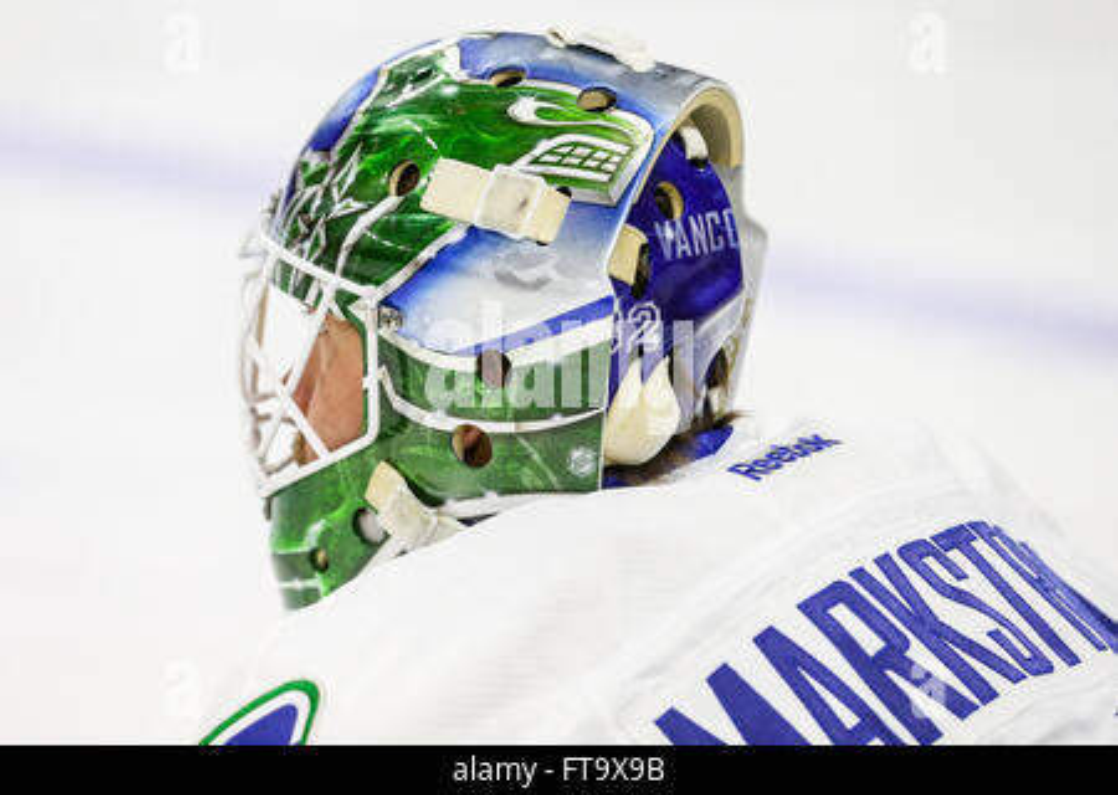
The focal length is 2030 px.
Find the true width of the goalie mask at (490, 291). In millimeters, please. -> About 251 millimeters, judging by the image.
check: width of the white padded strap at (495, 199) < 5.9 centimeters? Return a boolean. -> true
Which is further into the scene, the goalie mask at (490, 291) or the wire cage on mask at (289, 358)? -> Probably the wire cage on mask.
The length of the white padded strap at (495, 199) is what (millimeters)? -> I'd put the white padded strap at (495, 199) at 73 millimeters.
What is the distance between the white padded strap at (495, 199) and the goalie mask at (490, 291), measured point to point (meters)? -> My estimate is 0.048 meters.
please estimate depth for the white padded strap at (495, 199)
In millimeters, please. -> Depth: 1052 millimeters.
